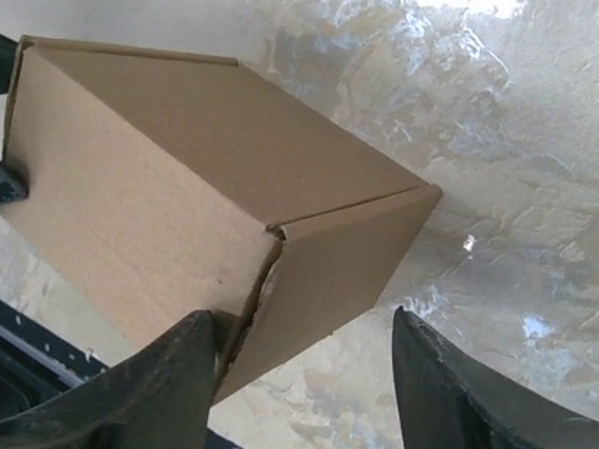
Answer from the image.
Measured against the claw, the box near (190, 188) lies left.
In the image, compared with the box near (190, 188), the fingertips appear lower.
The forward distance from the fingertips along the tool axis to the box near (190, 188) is 24 mm.
